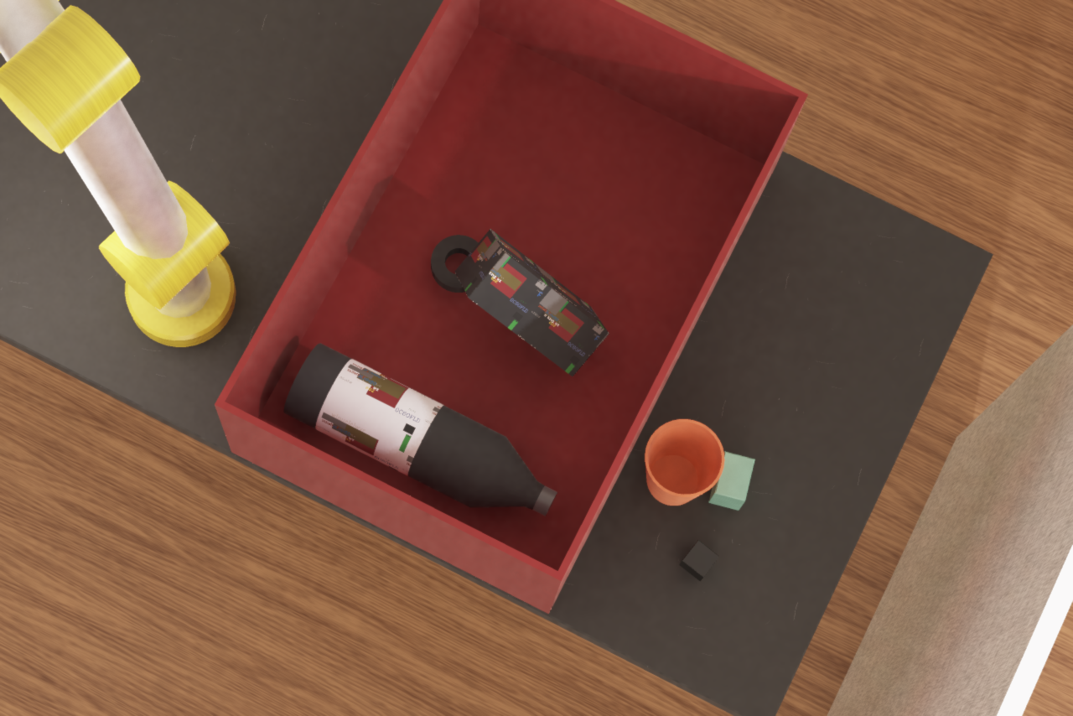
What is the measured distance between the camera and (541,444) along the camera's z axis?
2.509 m

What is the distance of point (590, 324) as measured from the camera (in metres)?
2.437

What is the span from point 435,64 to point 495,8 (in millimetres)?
123

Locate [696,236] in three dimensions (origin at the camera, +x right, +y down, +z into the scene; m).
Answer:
(0.186, -0.142, 2.584)

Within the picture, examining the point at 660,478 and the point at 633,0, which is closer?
the point at 660,478

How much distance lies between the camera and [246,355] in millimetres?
2295

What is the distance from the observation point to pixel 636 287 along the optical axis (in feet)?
8.412

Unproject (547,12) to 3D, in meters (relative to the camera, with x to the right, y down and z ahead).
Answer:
(0.013, -0.393, 2.514)

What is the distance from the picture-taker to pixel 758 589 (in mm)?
2481

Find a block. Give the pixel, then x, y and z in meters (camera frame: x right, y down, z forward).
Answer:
(733,481), at (0.218, 0.137, 2.456)

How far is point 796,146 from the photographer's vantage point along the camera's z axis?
133.58 inches

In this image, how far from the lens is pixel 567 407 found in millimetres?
2522

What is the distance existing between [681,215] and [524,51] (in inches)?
10.81

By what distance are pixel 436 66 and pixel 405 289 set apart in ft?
0.844

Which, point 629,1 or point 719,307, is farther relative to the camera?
point 629,1

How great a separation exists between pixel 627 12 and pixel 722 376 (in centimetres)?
43.3

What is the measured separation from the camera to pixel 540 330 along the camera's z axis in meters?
2.428

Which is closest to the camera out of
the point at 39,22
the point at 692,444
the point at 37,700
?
the point at 39,22
